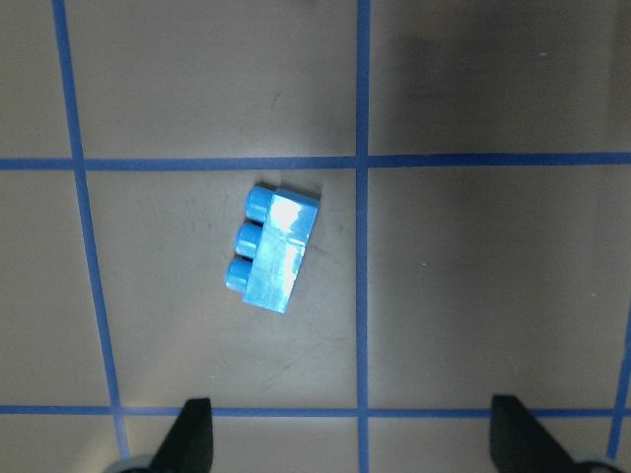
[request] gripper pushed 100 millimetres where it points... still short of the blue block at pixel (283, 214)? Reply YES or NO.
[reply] YES
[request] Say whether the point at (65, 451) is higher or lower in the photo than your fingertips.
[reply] lower
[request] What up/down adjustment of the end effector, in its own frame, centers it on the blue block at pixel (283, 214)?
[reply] 53 millimetres up
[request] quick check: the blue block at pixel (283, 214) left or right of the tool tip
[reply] left
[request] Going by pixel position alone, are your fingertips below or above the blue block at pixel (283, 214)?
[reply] below
